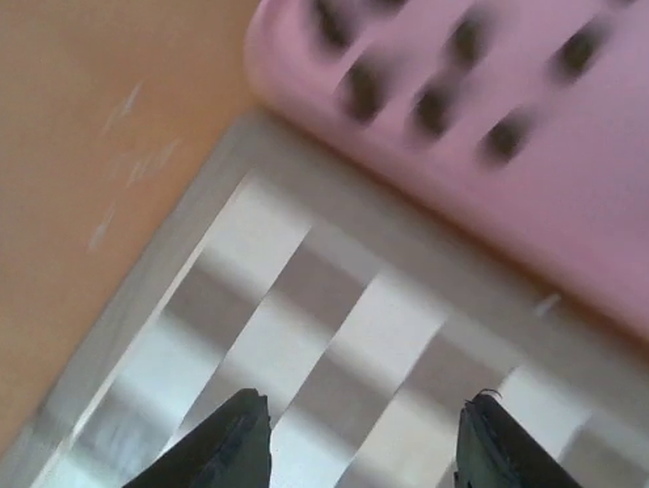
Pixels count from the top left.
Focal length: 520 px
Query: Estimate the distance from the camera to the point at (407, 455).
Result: 187 mm.
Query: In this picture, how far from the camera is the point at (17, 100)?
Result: 248 mm.
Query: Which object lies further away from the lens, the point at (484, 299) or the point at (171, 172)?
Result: The point at (171, 172).
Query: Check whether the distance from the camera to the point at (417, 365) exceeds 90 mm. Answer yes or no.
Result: Yes.
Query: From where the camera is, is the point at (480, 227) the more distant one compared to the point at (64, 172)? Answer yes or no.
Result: No.
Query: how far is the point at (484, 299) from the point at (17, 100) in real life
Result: 229 mm.
